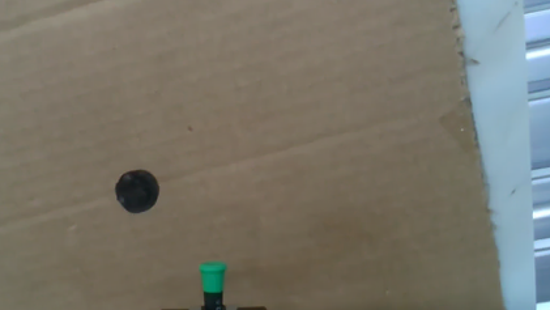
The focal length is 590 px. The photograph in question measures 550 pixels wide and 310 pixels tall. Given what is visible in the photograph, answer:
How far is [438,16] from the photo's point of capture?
253 mm

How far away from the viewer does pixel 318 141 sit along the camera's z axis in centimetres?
27.1

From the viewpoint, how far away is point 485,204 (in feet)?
0.947

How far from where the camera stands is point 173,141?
0.268 metres

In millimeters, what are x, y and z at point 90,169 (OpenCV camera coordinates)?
(-87, 7, 272)

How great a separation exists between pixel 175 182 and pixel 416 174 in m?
0.112

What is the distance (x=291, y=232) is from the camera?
28.8 cm

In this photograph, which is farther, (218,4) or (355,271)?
(355,271)

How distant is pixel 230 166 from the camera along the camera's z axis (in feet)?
0.899

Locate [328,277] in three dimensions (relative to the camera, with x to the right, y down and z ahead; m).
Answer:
(0.027, 0.061, 0.299)

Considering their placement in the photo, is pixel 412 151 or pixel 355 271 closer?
pixel 412 151

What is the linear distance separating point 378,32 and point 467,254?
0.394 feet

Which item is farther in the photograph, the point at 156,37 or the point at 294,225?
the point at 294,225

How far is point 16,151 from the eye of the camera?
267 millimetres

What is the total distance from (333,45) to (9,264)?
0.631 feet

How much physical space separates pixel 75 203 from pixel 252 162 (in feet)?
0.290

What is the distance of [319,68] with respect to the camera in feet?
0.848
